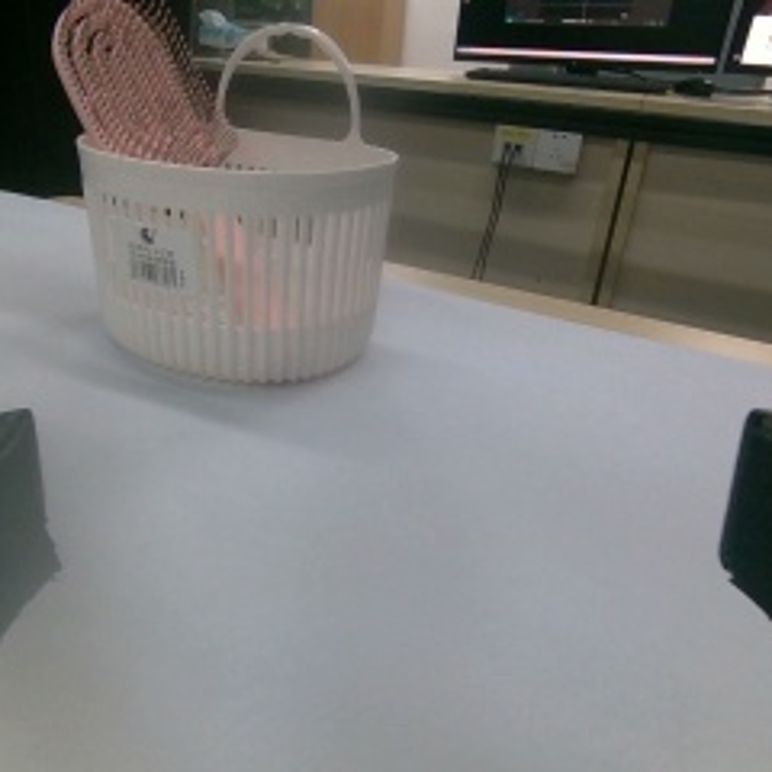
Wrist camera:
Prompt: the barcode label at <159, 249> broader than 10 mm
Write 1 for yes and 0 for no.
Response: 1

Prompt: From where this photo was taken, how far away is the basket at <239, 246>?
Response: 29.7 cm

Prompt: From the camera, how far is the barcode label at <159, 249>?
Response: 30.5 cm

